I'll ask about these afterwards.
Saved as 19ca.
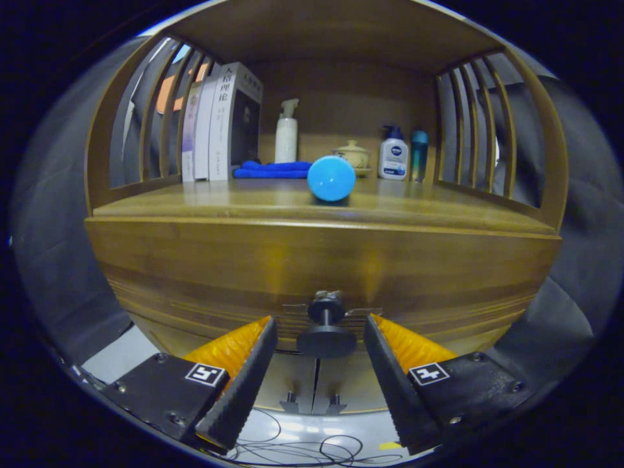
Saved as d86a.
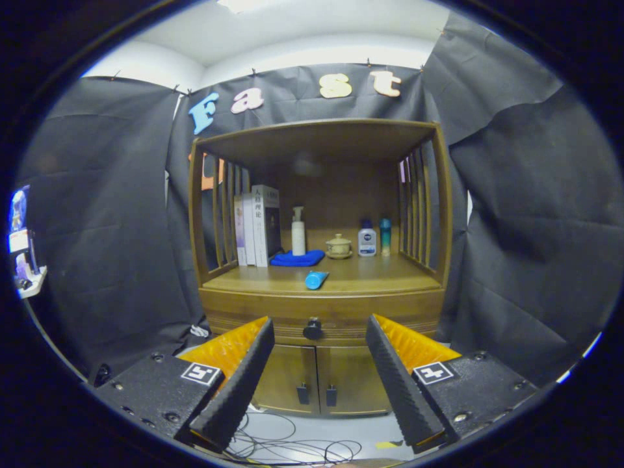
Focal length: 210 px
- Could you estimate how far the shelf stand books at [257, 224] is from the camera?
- Roughly 59.7 centimetres
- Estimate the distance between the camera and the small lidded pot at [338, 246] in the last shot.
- Roughly 64.6 centimetres
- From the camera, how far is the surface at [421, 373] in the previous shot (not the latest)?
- Roughly 5.8 centimetres
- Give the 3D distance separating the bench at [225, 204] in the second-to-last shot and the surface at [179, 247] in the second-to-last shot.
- Roughly 5.3 centimetres
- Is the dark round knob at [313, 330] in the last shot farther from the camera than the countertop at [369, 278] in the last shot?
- No
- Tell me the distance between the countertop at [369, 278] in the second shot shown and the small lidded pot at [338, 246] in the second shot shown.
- Roughly 20.9 centimetres
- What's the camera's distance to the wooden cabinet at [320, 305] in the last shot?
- Roughly 38.3 centimetres
